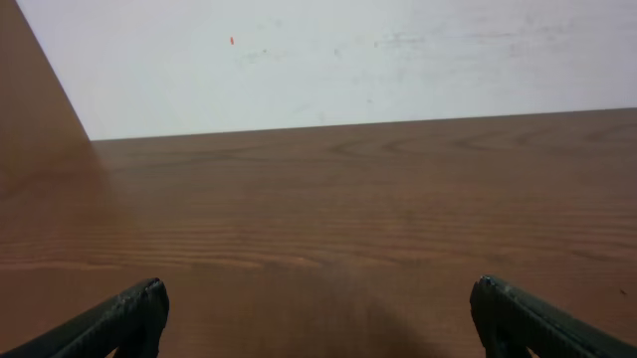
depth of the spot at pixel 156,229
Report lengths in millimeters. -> ~397 mm.
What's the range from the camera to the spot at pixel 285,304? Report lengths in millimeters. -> ~288 mm.
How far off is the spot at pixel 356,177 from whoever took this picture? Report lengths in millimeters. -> ~453 mm.
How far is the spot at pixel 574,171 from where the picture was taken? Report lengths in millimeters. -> ~418 mm.
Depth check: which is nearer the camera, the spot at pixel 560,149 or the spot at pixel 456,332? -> The spot at pixel 456,332.
